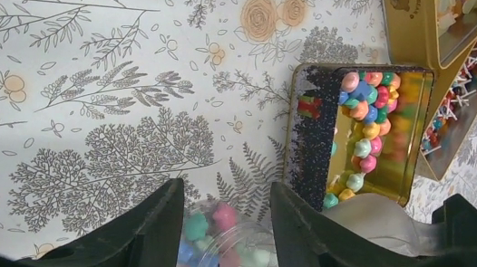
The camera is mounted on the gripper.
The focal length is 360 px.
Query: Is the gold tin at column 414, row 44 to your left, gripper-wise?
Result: nope
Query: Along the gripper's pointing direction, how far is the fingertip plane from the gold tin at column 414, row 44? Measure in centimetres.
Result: 25.5 centimetres
